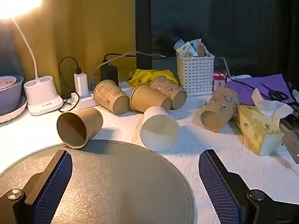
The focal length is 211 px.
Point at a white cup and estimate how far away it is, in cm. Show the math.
Pixel: (158, 128)
Edge pixels: (143, 116), (173, 146)
Size in pixels = sqrt((173 - 143)^2 + (146 - 116)^2) = 42 px
Actual size ≈ 8.0 cm
Depth = focal length * actual size / size in pixels = 211 * 8.0 / 42 = 40.2 cm
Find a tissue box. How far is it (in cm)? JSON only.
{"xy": [257, 128], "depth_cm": 33.7}
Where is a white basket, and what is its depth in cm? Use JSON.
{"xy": [195, 74], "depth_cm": 57.9}
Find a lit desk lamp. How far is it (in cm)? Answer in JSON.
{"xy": [43, 98], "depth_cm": 54.8}
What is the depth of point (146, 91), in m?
0.516
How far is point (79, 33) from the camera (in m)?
0.571
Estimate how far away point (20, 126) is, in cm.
46.0
